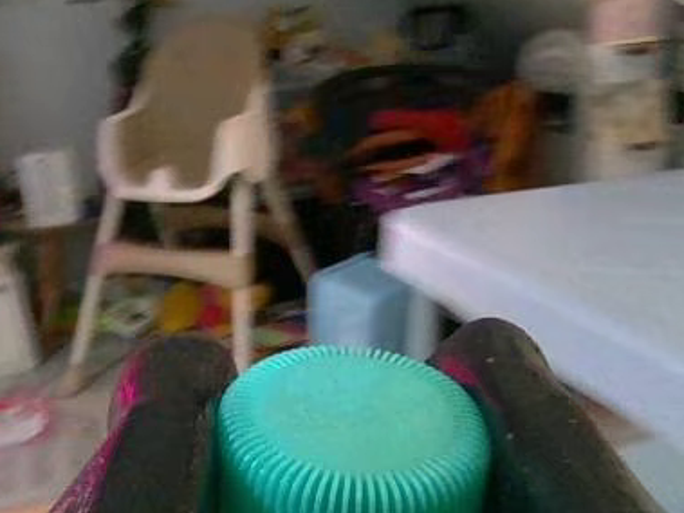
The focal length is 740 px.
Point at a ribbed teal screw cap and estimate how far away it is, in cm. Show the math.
Pixel: (354, 448)
Edges: (222, 484), (484, 484)
Size in pixels = 484 - 222 = 262 px
True size ≈ 2.6 cm
Depth = focal length * true size / size in pixels = 740 * 2.6 / 262 = 7.3 cm
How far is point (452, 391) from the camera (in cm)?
8.4
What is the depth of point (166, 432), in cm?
7.4
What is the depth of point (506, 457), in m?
0.07
